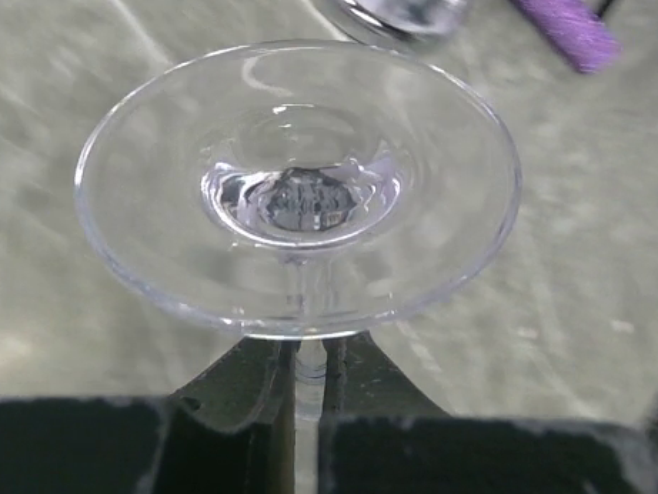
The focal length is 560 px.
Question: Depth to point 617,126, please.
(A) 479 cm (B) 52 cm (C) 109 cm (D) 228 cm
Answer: B

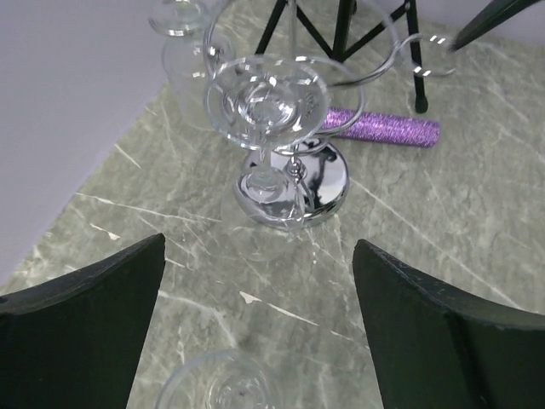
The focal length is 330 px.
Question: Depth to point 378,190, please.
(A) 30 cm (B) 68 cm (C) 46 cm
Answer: C

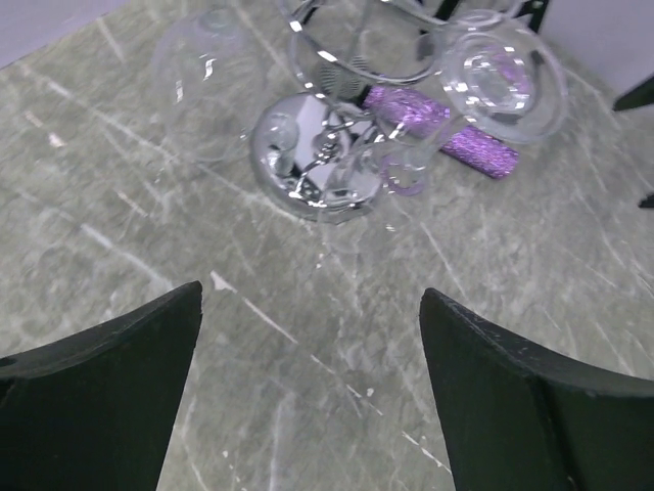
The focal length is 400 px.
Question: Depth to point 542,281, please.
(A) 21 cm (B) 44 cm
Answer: B

